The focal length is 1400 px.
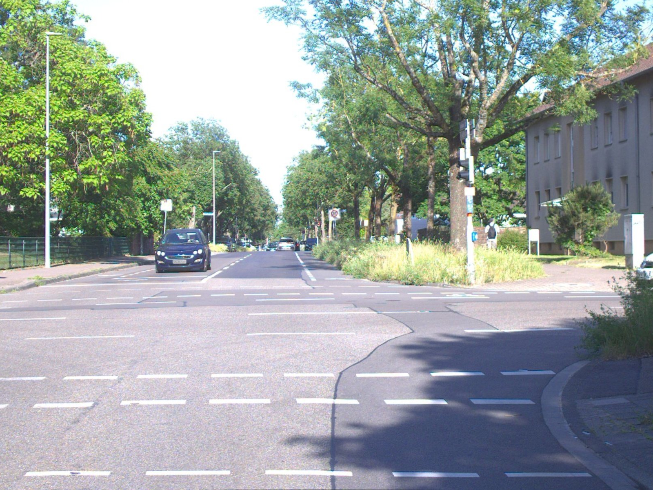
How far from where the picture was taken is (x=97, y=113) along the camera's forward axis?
53.0 metres

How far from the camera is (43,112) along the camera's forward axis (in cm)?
5095

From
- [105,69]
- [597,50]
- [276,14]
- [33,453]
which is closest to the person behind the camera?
[33,453]

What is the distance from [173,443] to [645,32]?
33624 mm

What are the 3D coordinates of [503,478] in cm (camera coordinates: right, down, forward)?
(107, 140, 845)

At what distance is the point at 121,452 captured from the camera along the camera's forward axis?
9105 mm

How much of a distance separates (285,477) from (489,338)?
32.4 feet

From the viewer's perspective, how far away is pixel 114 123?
173 ft

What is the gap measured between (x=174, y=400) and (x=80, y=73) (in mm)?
46487

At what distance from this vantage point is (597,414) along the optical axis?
1098 cm

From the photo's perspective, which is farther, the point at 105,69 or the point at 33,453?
the point at 105,69

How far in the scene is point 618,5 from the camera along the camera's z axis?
3746 cm

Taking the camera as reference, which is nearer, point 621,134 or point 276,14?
point 276,14

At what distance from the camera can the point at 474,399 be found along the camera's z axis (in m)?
11.7

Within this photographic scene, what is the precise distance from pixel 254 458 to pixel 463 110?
30.7m

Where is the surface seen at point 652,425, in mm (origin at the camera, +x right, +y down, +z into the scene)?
(2318, 1274, 9979)

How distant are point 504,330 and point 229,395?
314 inches

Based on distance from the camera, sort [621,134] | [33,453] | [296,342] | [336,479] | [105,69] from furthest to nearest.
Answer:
[621,134] > [105,69] > [296,342] > [33,453] > [336,479]

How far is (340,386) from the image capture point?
12.6 metres

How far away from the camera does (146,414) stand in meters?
10.9

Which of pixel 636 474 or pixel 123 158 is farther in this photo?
pixel 123 158

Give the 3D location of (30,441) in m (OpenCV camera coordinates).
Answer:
(-2.02, 1.34, 9.54)

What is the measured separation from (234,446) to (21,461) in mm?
1438
